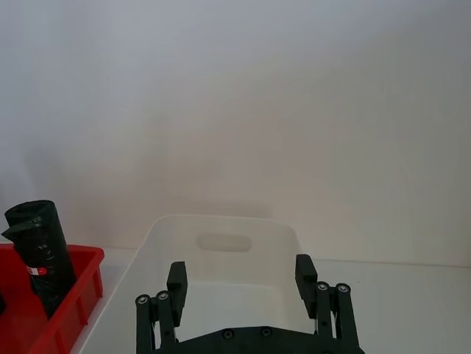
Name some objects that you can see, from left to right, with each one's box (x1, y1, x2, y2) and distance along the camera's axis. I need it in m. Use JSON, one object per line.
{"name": "red plastic bin", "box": [0, 245, 105, 354], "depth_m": 0.366}
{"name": "black plastic bag roll", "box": [1, 201, 77, 318], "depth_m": 0.310}
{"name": "white plastic bin", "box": [86, 215, 314, 353], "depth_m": 0.428}

